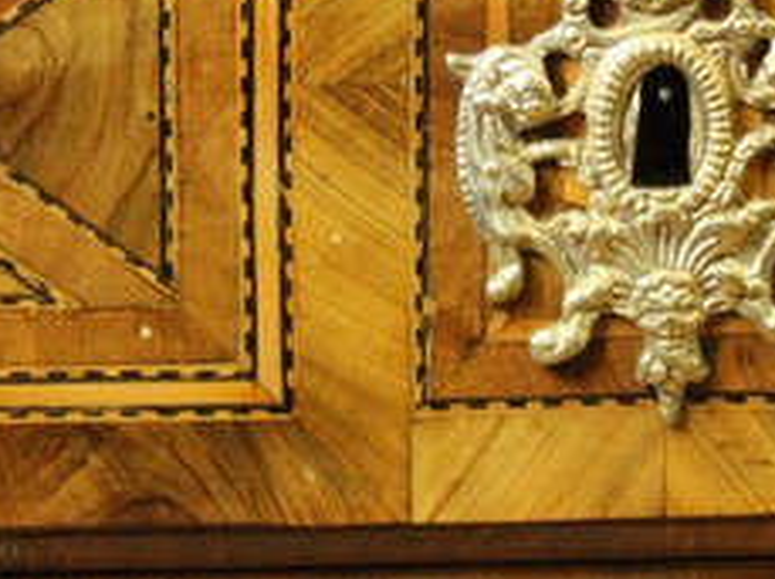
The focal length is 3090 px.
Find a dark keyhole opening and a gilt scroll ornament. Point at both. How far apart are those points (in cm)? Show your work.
Dark keyhole opening: at (661, 130), depth ≈ 54.4 cm
Gilt scroll ornament: at (658, 147), depth ≈ 54.4 cm
Gap across the image ≈ 0.3 cm
Depth gap = 54.4 - 54.4 = 0.0 cm
Straight-line distance = sqrt(gap across the image^2 + depth gap^2) = sqrt(0.3^2 + 0.0^2) = 0.3 cm
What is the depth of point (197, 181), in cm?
54.2
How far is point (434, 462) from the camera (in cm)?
55.2
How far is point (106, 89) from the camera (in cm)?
53.9
